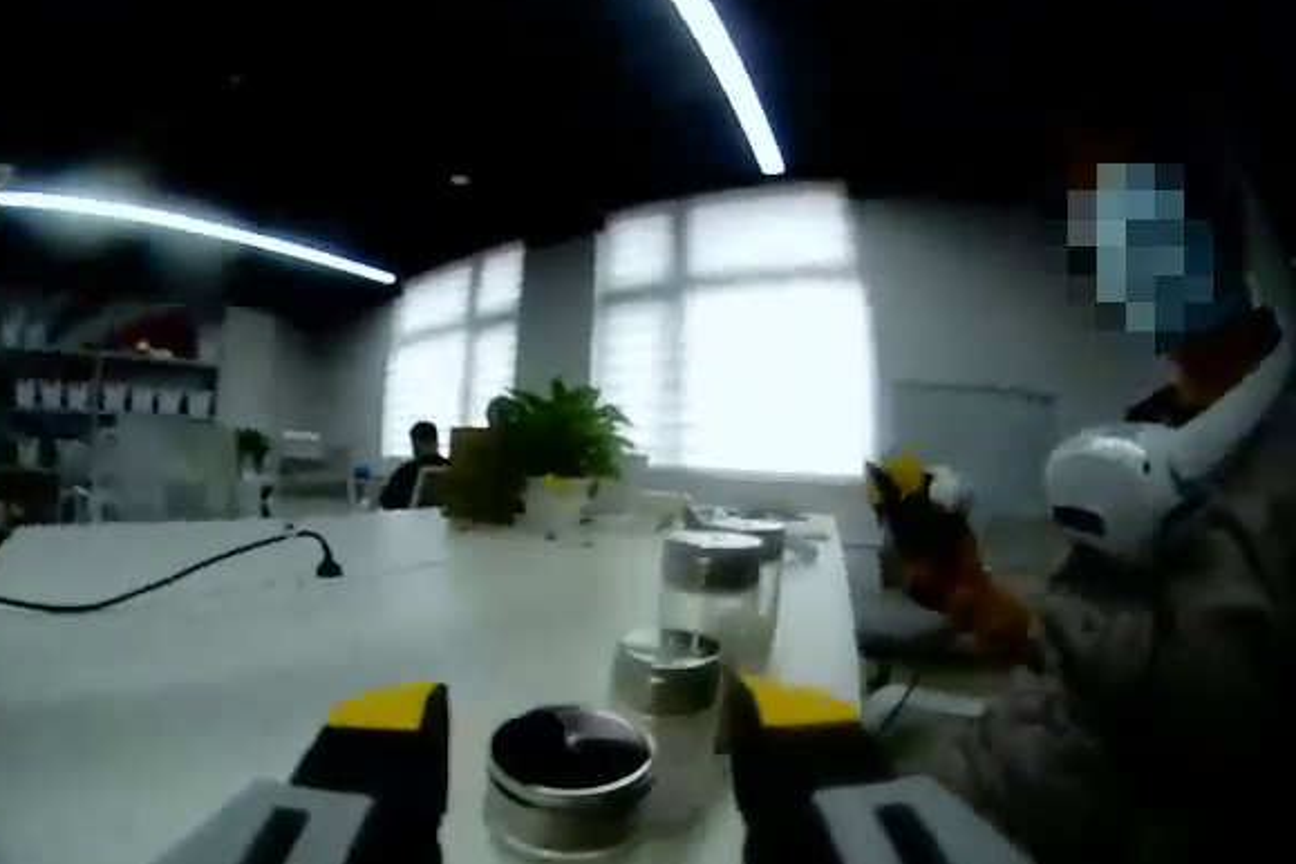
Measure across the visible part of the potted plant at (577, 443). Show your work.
Real span ≈ 30.7 cm
Opposite edges: (516, 468), (628, 423)
Apparent span = sqrt((628 - 516)^2 + (468 - 423)^2) = 121 px
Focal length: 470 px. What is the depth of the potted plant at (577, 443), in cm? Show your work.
Distance from the camera = focal length * real span / apparent span = 470 * 30.7 / 121 = 119.2 cm
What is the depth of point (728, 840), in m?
0.154
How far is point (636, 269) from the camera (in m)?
2.873
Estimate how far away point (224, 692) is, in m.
0.216
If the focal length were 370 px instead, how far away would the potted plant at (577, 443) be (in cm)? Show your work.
Distance from the camera = focal length * real span / apparent span = 370 * 30.7 / 121 = 93.9 cm
